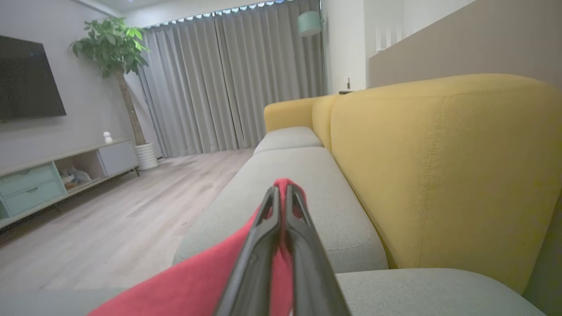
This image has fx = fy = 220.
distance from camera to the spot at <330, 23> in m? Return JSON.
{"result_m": 2.56}

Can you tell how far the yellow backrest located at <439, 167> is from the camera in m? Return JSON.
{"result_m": 0.40}

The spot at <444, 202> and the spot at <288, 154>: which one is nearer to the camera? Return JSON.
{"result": "spot at <444, 202>"}

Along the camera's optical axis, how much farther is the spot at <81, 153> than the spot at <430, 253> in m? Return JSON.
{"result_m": 1.64}

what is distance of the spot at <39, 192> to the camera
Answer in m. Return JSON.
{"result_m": 1.64}

